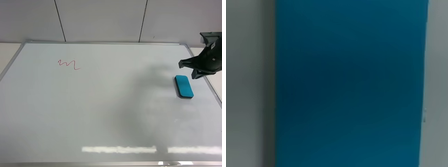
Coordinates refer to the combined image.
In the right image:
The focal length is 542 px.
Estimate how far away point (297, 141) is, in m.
0.185
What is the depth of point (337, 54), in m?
0.182
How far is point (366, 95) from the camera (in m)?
0.184
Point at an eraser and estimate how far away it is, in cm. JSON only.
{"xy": [350, 77], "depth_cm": 18.3}
